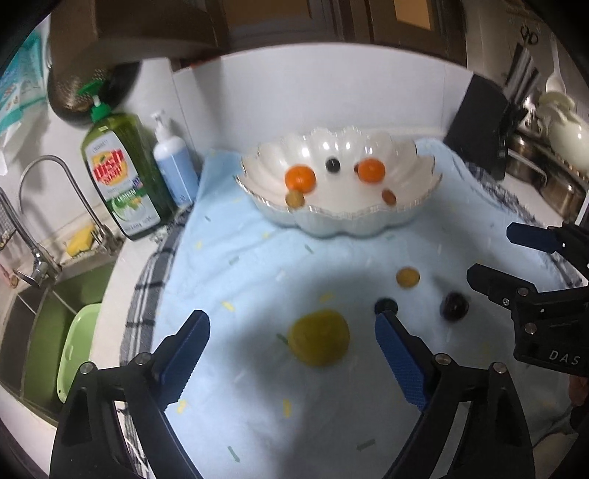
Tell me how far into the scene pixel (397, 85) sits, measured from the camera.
Around 34.5 centimetres

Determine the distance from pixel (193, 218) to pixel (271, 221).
Around 13.2 centimetres

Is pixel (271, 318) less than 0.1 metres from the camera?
No

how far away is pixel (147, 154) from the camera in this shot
Around 28.1 centimetres

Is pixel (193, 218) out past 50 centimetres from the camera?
No

